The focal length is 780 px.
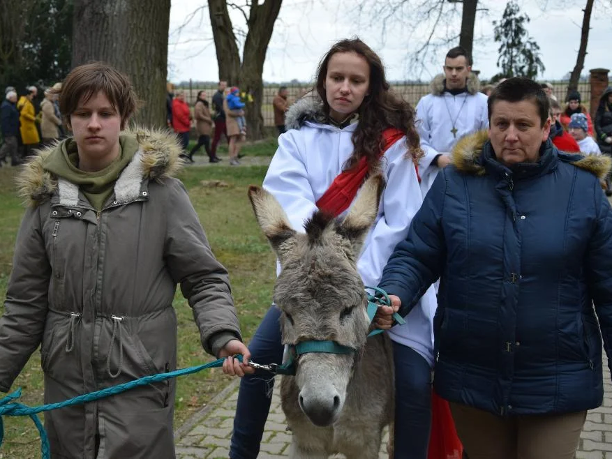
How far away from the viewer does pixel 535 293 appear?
333 centimetres

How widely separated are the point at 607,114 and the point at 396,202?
47.3ft

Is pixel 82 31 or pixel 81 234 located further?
pixel 82 31

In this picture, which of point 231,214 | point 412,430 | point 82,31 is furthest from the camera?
point 231,214

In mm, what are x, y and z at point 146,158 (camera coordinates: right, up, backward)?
(-677, 301, -3312)

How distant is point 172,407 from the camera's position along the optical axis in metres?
3.38

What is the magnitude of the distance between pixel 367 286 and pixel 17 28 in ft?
87.4

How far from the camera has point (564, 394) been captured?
3311 millimetres

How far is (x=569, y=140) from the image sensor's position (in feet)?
32.8

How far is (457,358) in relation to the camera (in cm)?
355

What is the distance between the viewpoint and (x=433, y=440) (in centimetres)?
445

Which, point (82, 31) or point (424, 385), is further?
point (82, 31)

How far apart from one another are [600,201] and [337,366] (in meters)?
1.39

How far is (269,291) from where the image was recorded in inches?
373

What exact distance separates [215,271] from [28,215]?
0.83 m

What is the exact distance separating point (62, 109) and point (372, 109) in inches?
63.3

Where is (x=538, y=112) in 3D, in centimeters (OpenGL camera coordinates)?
(101, 51, -341)

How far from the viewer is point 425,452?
3.82m

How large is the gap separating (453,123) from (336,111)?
499cm

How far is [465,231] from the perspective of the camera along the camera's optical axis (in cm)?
347

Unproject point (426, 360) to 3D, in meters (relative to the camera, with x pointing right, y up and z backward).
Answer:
(0.59, -0.64, -3.82)

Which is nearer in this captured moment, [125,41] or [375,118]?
[375,118]

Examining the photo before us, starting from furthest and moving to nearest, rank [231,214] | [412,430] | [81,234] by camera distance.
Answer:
[231,214] > [412,430] > [81,234]
